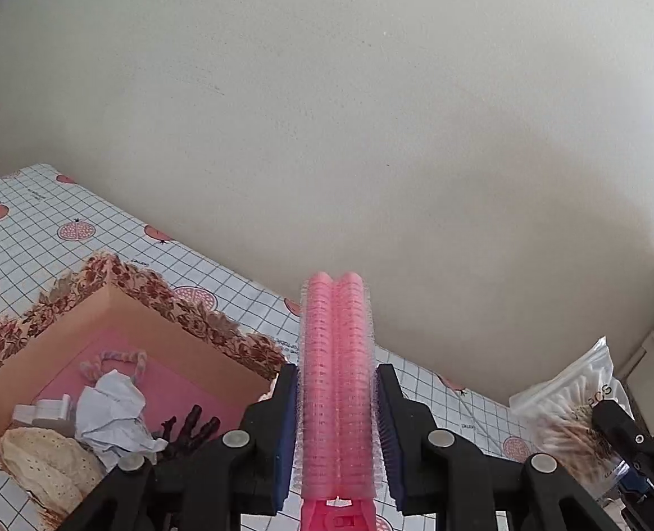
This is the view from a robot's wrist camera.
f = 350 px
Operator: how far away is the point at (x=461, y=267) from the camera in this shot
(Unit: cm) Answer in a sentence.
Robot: Seen from the camera, the point at (x=461, y=267) lies at a depth of 53.3 cm.
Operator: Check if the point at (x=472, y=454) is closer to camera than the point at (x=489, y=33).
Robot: Yes.
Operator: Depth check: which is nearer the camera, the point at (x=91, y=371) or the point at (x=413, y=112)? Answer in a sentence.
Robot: The point at (x=91, y=371) and the point at (x=413, y=112) differ in depth, and the closer of them is the point at (x=91, y=371).
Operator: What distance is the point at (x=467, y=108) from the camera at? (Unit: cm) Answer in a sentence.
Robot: The point at (x=467, y=108) appears at a camera distance of 43.7 cm.
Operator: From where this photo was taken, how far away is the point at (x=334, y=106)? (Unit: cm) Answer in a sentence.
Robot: The depth of the point at (x=334, y=106) is 48.4 cm.
